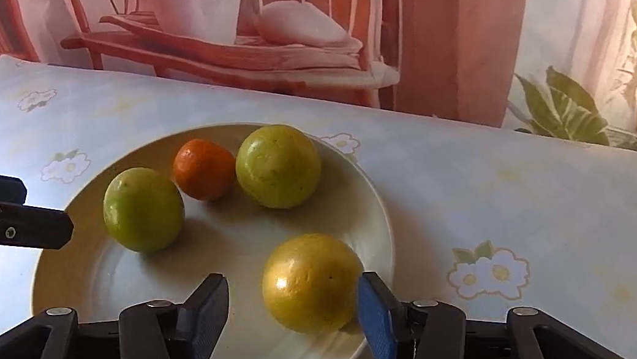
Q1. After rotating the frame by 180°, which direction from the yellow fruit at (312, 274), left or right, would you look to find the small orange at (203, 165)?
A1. right

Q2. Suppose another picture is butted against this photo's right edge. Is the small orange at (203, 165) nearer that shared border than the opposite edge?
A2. no

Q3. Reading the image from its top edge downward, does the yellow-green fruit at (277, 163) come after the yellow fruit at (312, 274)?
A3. no

